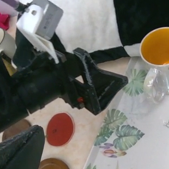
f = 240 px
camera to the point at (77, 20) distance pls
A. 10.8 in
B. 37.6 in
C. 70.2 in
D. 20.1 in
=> D.
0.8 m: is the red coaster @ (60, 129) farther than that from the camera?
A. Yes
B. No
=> B.
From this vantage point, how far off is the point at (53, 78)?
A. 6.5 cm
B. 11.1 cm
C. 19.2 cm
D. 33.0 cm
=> D.
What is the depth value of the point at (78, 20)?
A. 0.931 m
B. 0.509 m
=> B.
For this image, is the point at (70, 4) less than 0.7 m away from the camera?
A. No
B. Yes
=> B.
